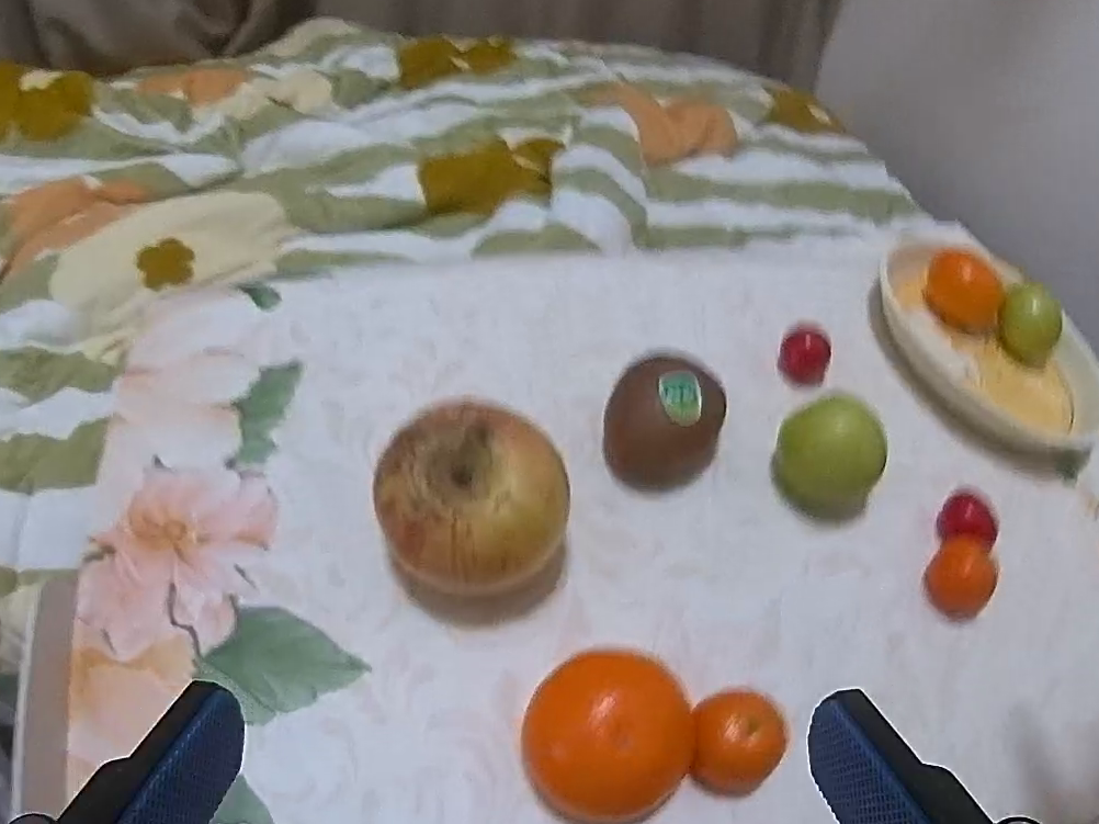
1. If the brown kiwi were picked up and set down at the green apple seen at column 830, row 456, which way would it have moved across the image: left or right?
right
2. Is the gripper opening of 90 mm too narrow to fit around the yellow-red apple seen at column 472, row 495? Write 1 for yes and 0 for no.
0
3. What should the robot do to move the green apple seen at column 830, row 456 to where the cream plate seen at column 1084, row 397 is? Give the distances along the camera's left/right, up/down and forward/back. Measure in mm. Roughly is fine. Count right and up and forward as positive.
263, 53, 83
